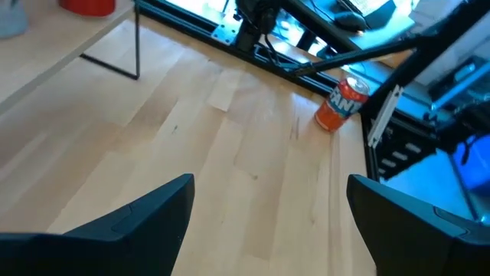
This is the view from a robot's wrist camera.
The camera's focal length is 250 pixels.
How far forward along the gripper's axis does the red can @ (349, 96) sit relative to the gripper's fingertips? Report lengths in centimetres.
approximately 39.2 centimetres
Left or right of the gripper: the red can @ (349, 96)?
right
